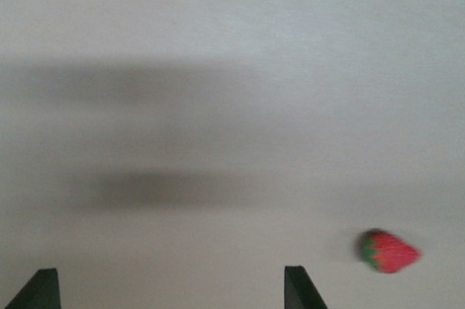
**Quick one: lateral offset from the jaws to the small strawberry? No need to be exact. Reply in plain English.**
Probably 164 millimeters right.

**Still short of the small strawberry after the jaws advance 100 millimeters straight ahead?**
yes

